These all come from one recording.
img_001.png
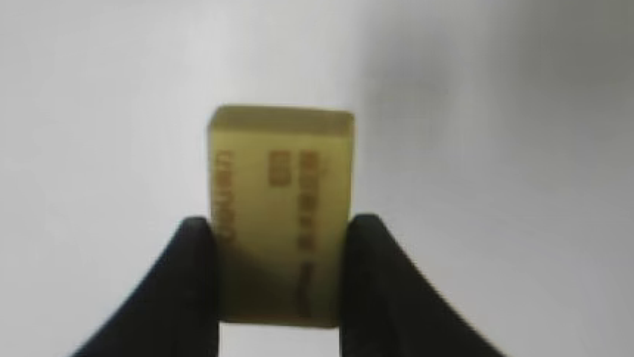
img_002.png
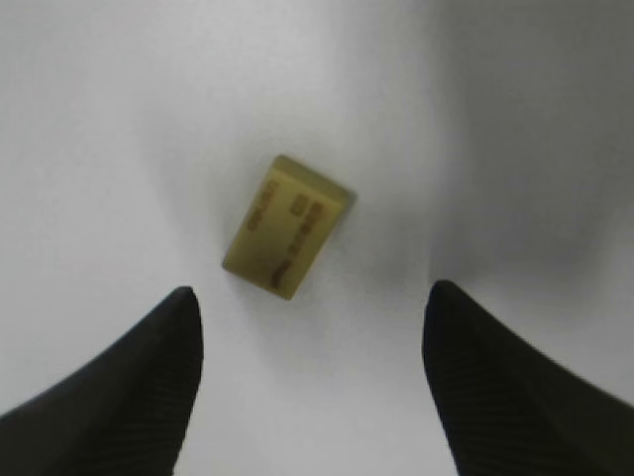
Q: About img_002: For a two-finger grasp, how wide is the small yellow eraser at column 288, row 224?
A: 20 mm.
